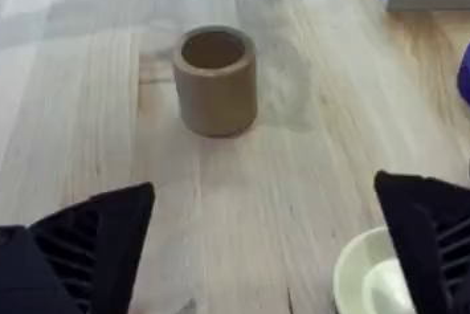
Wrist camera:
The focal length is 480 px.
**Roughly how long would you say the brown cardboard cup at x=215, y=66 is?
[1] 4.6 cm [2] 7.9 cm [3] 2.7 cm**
[2]

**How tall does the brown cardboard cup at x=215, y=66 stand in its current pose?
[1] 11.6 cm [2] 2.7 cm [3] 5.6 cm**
[3]

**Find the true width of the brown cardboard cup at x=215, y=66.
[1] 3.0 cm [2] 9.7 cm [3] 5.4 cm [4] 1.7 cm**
[3]

